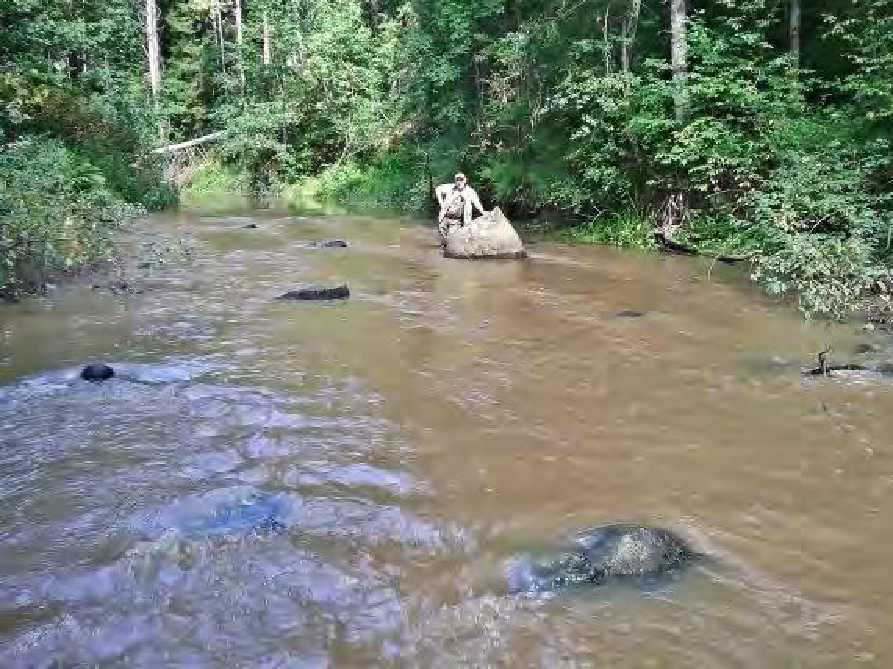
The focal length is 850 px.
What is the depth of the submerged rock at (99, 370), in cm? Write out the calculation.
Endpoints: (79, 375), (115, 372)
Physical size ≈ 28.4 cm
Apparent size = sqrt((115 - 79)^2 + (375 - 372)^2) = 36 px
Depth = focal length * physical size / apparent size = 850 * 28.4 / 36 = 670.6 cm
